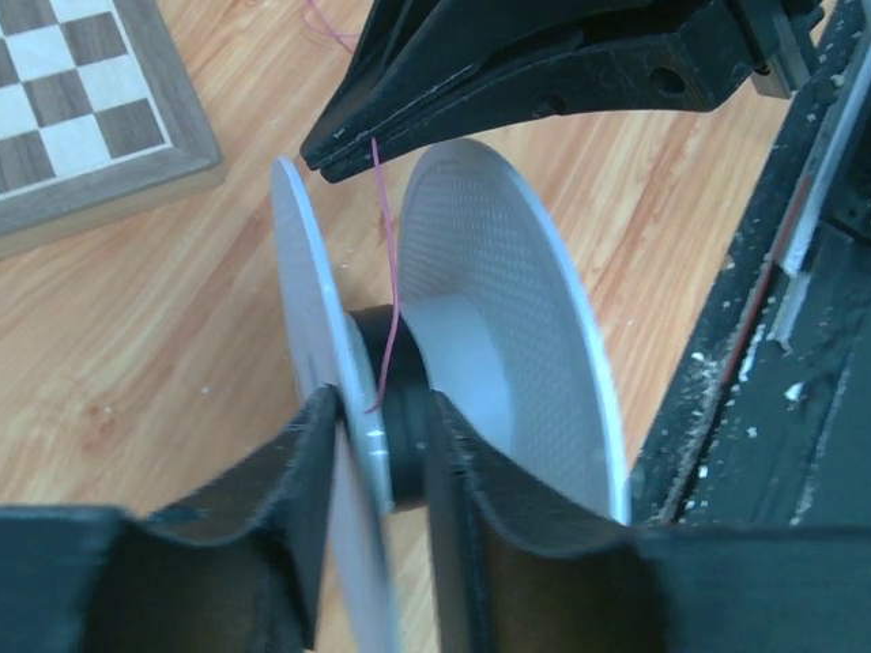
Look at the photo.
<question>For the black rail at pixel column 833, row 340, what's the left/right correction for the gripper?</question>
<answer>Right: 298 mm.</answer>
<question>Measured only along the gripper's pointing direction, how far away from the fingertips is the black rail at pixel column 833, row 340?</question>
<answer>159 mm.</answer>
